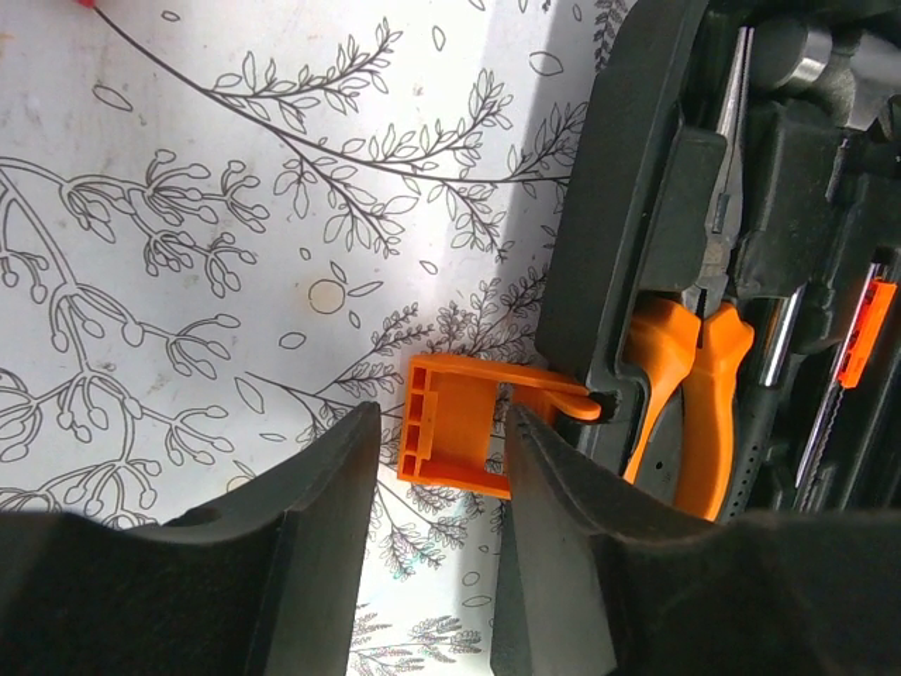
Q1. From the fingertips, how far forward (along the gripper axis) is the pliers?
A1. About 1.2 centimeters

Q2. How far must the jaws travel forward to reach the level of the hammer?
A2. About 6.1 centimeters

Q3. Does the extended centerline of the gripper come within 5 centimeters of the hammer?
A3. No

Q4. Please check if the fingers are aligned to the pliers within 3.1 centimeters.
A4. No

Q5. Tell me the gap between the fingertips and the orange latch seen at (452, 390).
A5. About 0.8 centimeters

